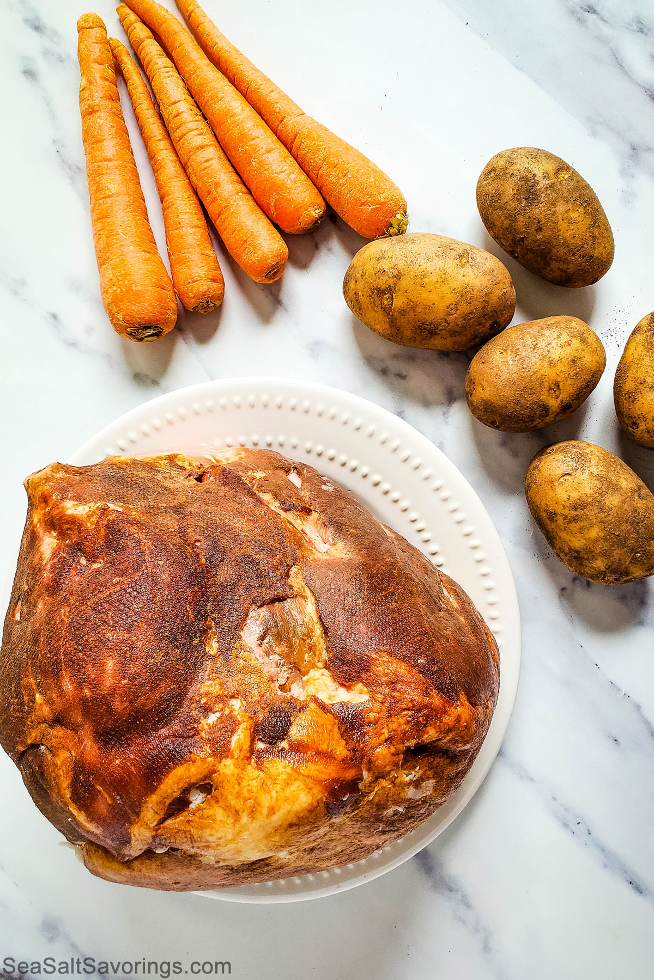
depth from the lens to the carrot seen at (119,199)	18.7 inches
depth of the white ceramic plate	18.1 inches
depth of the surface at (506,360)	17.3 inches
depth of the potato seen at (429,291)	17.3 inches
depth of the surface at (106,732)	12.8 inches
